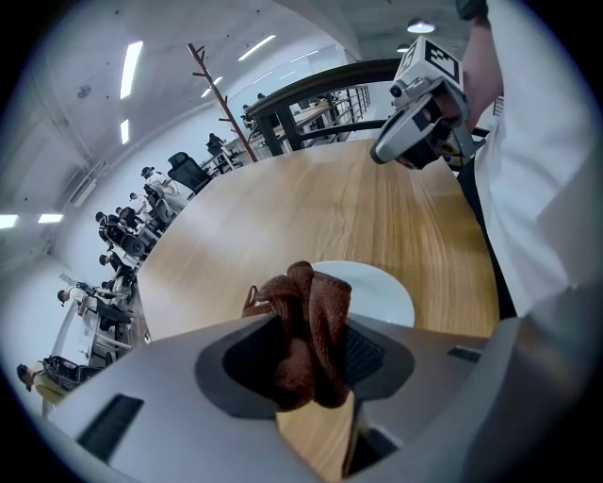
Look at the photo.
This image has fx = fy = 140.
Query: Please report the distance between the lens and the spot at pixel (231, 210). No need to be exact.
Result: That's 39 cm.
Query: I want to know how far the plate @ (382, 292) is from the camera. No need to be exact. Don't guess: give "skip" if it isn't shown.
Result: That's 15 cm.
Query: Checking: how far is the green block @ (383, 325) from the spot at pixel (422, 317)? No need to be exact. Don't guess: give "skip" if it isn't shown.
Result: skip
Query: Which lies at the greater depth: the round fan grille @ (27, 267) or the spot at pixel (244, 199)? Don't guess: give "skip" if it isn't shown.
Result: skip
